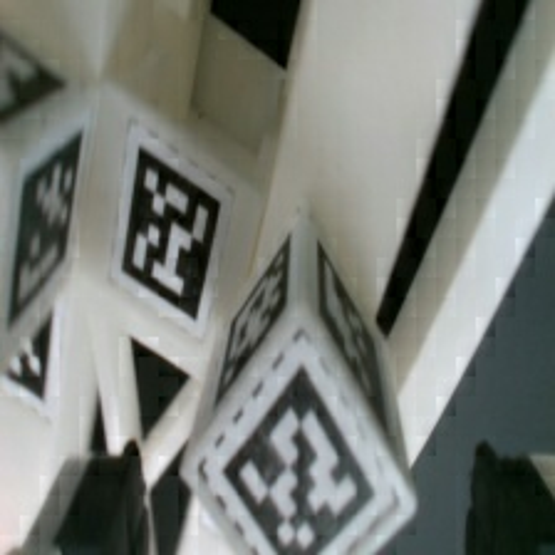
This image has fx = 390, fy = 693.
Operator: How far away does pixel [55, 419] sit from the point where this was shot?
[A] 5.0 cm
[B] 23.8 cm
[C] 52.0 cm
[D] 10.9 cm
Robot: [D]
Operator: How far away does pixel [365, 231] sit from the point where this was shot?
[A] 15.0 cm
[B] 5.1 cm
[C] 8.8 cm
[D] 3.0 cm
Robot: [C]
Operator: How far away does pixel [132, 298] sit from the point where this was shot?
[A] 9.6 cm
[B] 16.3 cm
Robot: [A]
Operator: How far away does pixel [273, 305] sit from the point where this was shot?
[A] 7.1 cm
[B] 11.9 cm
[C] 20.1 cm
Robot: [A]
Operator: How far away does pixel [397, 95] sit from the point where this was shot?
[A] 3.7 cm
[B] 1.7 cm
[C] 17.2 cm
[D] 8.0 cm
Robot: [D]
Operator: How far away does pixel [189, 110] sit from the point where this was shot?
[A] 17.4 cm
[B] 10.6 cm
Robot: [A]
